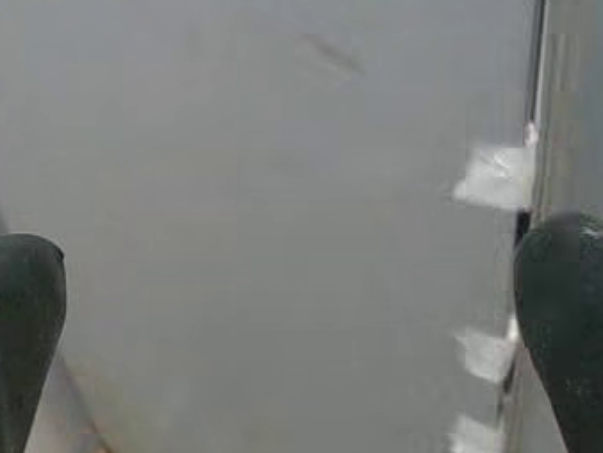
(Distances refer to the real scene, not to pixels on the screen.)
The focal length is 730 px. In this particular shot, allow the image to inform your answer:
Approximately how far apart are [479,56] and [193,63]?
6.04 inches

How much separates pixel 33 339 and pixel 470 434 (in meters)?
0.43

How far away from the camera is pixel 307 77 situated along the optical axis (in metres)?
0.36

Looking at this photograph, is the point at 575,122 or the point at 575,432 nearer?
the point at 575,432

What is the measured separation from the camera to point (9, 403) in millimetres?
77

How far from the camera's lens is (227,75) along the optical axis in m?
0.39

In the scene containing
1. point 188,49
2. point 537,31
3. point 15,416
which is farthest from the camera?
point 188,49

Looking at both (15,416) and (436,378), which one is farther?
(436,378)

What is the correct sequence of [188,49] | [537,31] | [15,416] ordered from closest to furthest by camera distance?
1. [15,416]
2. [537,31]
3. [188,49]

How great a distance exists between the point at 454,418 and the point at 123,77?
0.29 meters

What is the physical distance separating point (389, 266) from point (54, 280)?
33.2cm

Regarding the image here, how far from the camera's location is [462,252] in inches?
15.23

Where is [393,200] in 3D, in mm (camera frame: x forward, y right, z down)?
(386, 47, -13)

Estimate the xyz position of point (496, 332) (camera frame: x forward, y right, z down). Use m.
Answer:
(0.412, 0.107, 0.059)

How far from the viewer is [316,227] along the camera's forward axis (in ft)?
1.39

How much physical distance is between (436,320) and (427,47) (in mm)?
169

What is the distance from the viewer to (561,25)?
296mm

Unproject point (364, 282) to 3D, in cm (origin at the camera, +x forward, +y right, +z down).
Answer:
(43.4, 3.6, 3.3)

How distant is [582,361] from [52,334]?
0.07 metres

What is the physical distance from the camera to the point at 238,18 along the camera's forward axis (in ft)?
1.18

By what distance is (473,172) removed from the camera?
1.156ft

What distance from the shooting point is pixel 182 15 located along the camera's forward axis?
0.37 m

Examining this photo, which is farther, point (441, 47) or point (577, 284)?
point (441, 47)
